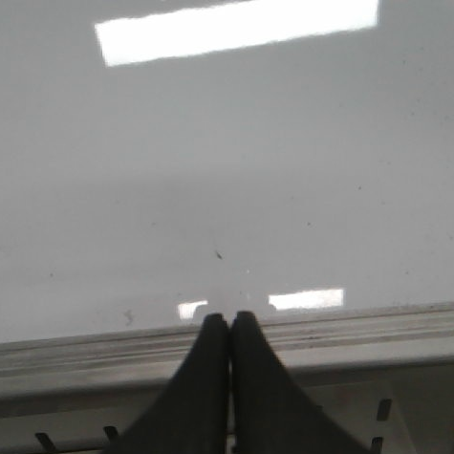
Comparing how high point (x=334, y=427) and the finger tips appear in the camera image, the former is lower.
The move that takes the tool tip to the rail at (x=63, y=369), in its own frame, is 62 millimeters to the left, 44 millimeters down and 49 millimeters forward.
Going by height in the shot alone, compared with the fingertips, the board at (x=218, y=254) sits higher.
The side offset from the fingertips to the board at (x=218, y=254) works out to 4 millimeters to the left.
